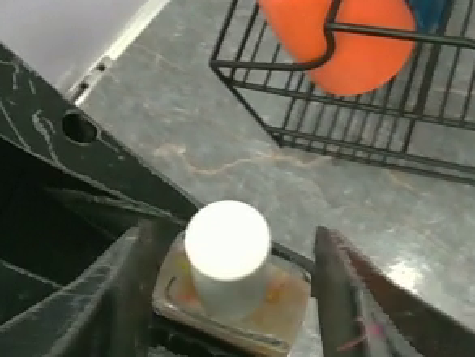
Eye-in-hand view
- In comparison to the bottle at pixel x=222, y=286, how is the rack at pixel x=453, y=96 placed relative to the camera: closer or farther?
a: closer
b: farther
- b
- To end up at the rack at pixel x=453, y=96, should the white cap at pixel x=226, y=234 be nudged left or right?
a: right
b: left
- a
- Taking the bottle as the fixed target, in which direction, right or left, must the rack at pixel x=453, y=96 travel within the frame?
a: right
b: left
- b
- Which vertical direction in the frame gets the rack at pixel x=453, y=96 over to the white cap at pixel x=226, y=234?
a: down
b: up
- a
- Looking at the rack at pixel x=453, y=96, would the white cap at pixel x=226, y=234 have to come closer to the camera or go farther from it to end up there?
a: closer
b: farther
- b
